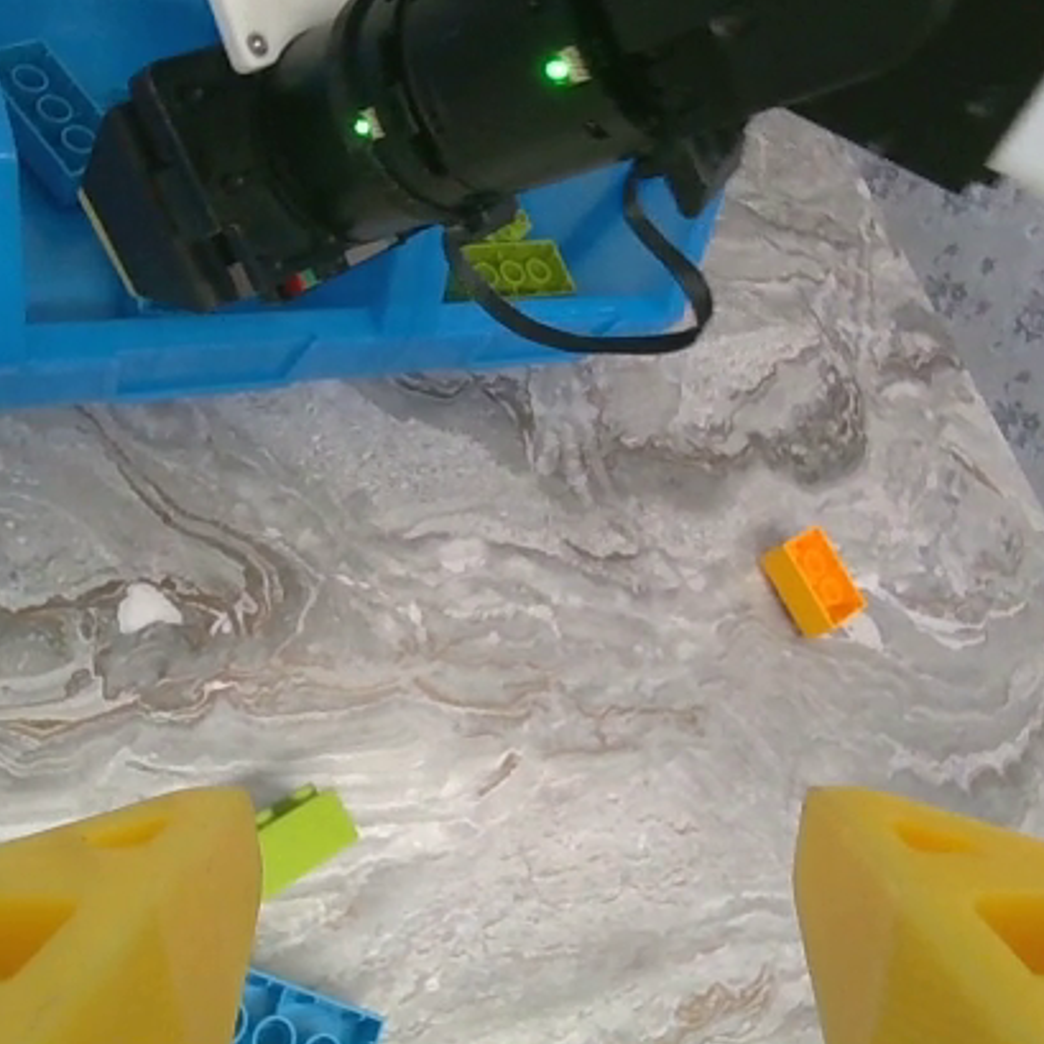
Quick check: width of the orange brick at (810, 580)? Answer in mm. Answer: 37 mm.
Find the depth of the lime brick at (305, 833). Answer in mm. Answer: 317 mm.
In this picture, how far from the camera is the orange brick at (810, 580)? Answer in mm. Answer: 497 mm.
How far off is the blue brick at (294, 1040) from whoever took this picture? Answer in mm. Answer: 299 mm.
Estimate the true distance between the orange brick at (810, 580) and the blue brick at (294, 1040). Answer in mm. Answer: 314 mm.
